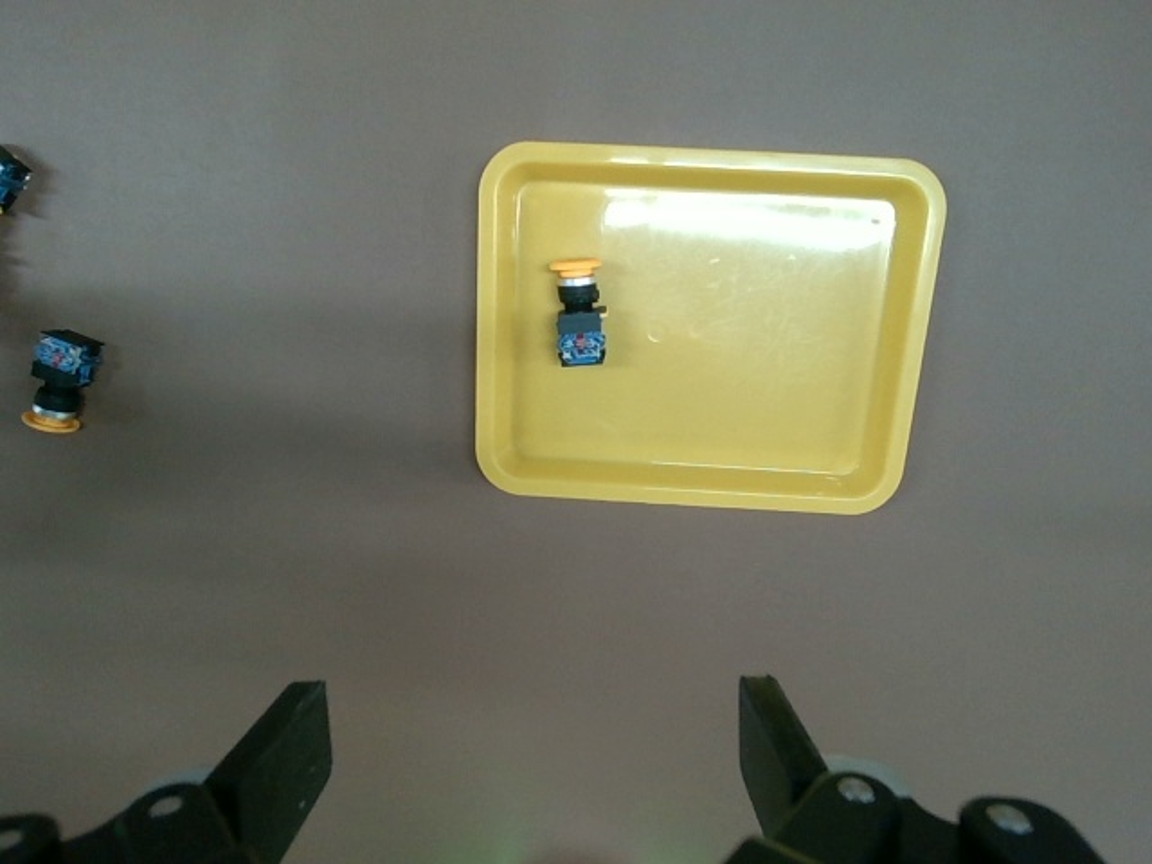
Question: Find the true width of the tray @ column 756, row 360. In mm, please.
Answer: 335 mm

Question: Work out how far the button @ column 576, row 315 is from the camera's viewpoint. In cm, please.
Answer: 51.8 cm

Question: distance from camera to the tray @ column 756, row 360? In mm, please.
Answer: 547 mm

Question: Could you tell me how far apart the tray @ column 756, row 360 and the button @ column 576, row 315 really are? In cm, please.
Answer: 14.7 cm

